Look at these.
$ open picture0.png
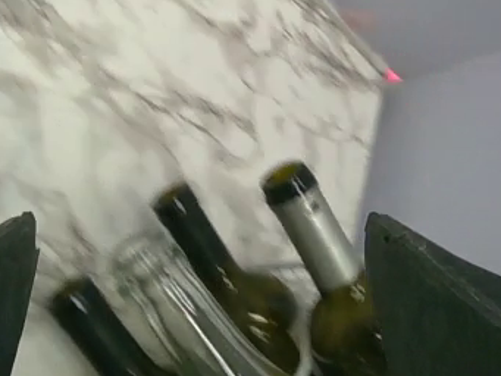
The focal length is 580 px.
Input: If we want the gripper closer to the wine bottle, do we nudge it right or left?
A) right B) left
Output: A
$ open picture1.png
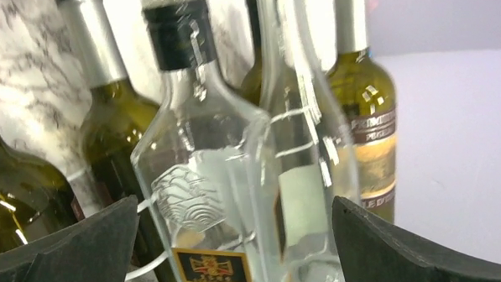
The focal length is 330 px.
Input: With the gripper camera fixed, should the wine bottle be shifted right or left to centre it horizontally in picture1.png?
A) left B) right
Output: A
